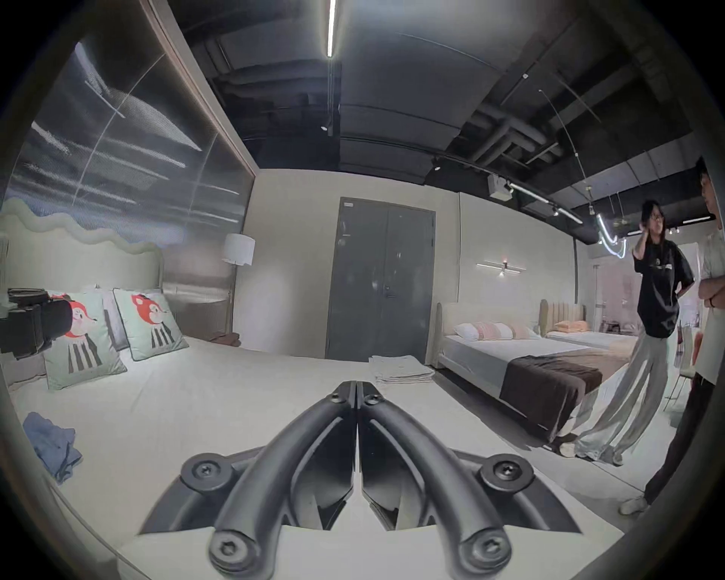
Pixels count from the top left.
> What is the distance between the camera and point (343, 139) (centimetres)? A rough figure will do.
about 222cm
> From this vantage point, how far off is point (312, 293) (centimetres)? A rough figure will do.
about 285cm
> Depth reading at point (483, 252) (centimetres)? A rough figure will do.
about 312cm
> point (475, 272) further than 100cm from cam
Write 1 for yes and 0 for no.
1
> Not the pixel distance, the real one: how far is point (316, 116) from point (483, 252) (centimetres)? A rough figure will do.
about 354cm
